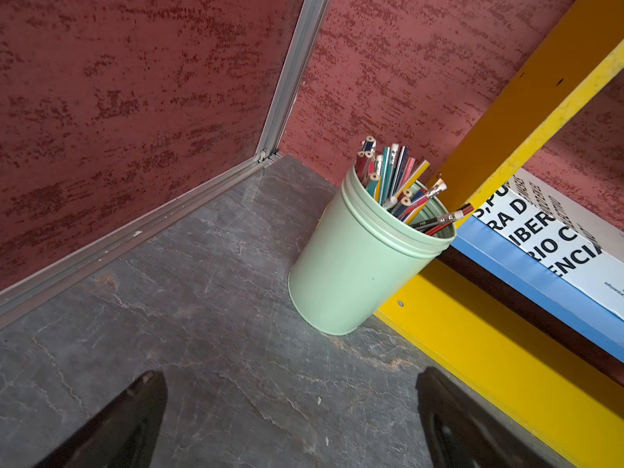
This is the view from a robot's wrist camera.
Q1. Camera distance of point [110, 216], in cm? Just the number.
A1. 29.6

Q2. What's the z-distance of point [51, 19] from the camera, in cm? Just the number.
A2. 15.8

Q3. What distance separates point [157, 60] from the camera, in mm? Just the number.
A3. 243

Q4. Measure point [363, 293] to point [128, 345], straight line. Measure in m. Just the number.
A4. 0.210

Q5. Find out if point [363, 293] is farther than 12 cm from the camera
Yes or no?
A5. yes

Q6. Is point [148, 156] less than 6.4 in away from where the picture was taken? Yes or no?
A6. no

